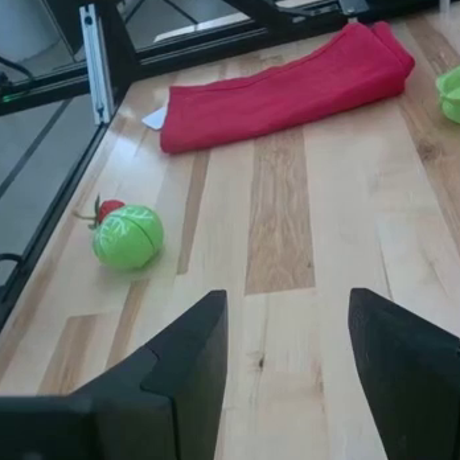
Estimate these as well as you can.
required jaw opening for the watermelon ball at column 128, row 234 (millimetres): 47
